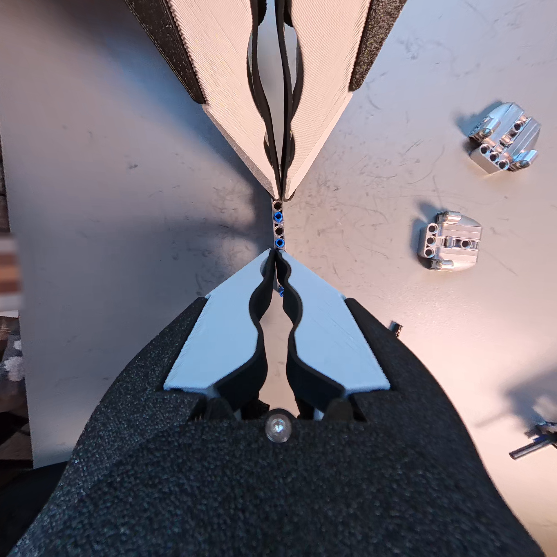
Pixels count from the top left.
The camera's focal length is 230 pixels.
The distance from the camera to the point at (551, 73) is 15.7 centimetres.
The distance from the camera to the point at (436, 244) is 16.0 centimetres.
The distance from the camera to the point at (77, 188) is 16.4 centimetres.
